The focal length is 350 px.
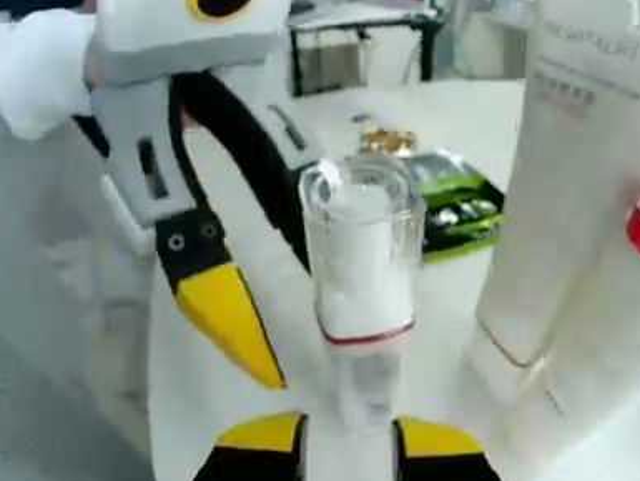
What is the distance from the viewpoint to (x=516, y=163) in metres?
0.107

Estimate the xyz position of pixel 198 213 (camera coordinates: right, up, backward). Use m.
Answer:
(-0.042, 0.009, -0.116)

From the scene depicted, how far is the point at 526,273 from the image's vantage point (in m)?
0.112

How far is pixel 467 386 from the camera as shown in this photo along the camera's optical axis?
0.158 meters

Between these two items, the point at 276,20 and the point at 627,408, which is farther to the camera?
the point at 276,20

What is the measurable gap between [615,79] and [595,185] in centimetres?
3.1

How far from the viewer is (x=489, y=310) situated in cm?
13.9

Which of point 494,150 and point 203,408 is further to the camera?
point 494,150

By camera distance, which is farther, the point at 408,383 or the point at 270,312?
the point at 270,312

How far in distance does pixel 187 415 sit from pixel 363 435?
0.306ft

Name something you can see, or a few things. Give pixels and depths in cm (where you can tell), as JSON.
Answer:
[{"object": "tall white tube", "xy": [580, 155], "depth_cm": 7.8}, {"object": "small clear-capped bottle", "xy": [361, 275]}]

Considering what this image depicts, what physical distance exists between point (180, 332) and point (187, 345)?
0.013m

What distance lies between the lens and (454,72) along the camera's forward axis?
3330mm

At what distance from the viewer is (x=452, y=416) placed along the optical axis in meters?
0.147

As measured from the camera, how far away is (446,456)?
7.6cm

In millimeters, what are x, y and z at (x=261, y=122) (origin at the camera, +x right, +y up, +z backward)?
(-25, 50, -142)

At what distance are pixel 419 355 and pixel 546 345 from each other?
0.080 m

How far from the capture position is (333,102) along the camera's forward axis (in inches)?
20.24
